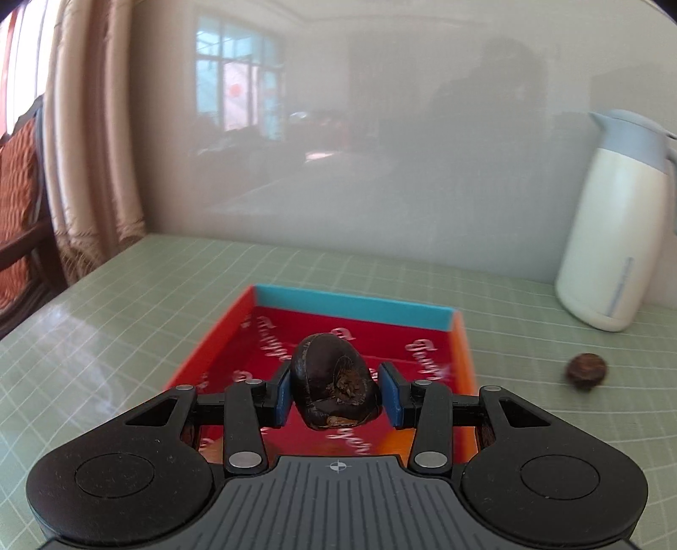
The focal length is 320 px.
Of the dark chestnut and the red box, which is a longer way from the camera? red box
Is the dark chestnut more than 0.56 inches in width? Yes.
